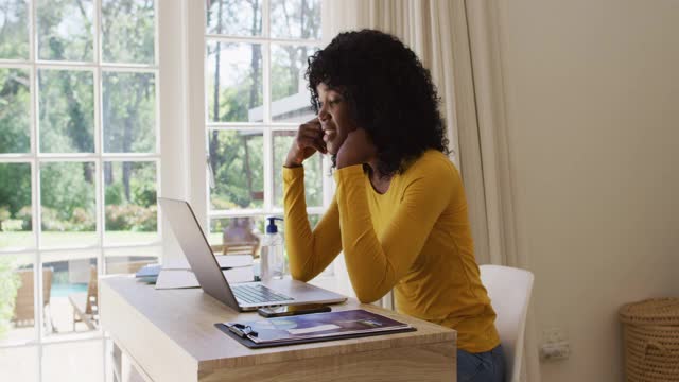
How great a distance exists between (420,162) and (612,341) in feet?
6.46

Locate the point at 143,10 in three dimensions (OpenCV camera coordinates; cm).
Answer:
(-73, -68, 280)

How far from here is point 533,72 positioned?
312cm

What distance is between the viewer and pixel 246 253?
289 centimetres

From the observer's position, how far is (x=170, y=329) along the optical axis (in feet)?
4.33

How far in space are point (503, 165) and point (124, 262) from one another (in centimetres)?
148

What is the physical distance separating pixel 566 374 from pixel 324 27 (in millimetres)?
1798

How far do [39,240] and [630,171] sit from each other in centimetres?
248

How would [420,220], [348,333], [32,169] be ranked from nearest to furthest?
1. [348,333]
2. [420,220]
3. [32,169]

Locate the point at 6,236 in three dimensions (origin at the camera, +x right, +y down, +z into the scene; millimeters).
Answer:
(-1173, 159, 2635)

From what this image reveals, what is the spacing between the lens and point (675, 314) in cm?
294

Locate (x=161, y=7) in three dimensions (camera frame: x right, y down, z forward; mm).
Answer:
(-669, -689, 2814)

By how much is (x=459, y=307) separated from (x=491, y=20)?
155 centimetres

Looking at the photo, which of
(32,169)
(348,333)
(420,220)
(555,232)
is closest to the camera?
(348,333)

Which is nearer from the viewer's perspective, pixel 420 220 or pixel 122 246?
pixel 420 220

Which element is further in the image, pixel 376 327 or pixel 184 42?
pixel 184 42

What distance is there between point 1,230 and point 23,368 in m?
0.49

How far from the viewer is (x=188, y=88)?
9.16 feet

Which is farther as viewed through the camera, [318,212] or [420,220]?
[318,212]

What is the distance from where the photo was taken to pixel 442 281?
68.3 inches

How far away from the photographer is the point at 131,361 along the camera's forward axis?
168 cm

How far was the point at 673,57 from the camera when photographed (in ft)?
11.3

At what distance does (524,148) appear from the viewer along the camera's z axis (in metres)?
3.10
